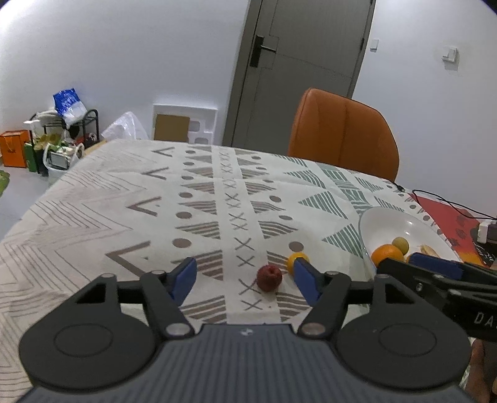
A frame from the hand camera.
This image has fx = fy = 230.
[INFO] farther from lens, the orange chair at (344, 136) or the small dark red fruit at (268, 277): the orange chair
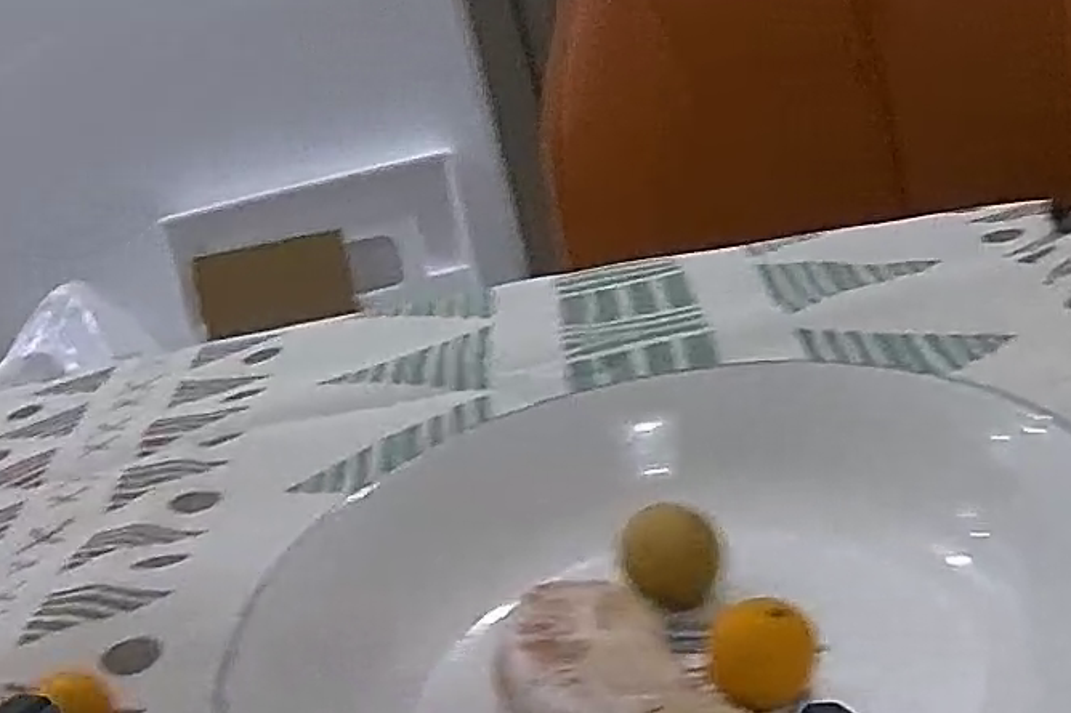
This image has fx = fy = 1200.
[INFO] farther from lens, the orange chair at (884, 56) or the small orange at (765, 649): the orange chair
